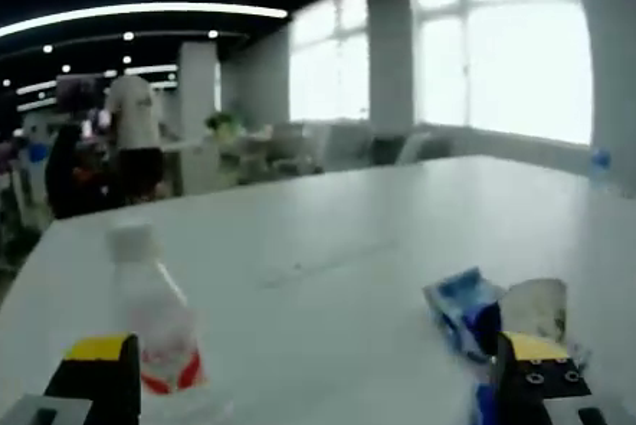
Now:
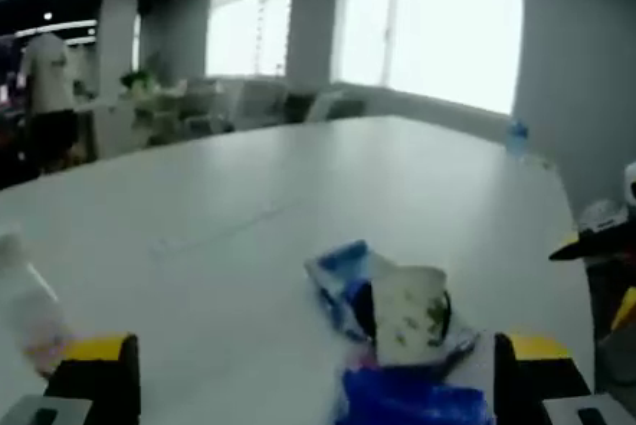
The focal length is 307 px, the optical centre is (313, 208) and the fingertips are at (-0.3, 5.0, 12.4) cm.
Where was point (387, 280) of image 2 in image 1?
[516, 293]
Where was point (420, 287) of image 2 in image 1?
[548, 297]
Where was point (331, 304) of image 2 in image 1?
[452, 328]
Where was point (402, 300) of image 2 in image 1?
[533, 311]
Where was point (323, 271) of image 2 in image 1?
[441, 297]
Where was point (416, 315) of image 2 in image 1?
[546, 324]
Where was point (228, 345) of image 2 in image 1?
[347, 368]
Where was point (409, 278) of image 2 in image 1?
[537, 290]
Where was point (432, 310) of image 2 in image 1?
[559, 320]
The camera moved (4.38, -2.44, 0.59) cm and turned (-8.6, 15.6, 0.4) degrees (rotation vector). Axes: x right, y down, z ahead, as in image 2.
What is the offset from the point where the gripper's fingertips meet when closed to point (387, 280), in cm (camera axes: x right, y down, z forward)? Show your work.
Same point in image 1: (516, 293)
Lens distortion: too large to triangulate
Depth by eye ≈ 24.4 cm
Right of the camera ≈ 6.1 cm
Down from the camera ≈ 5.9 cm
Offset = (right, down, depth) - fingertips = (6.1, 5.9, 24.4) - (-0.3, 5.0, 12.4) = (6.4, 0.9, 12.0) cm
Between the fingers? no
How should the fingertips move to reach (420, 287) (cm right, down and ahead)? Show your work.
Same point in image 1: (548, 297)
Lens distortion: too large to triangulate
Depth by eye ≈ 23.0 cm
Right of the camera ≈ 8.6 cm
Down from the camera ≈ 6.3 cm
Offset = (right, down, depth) - fingertips = (8.6, 6.3, 23.0) - (-0.3, 5.0, 12.4) = (8.9, 1.3, 10.6) cm
Between the fingers? no
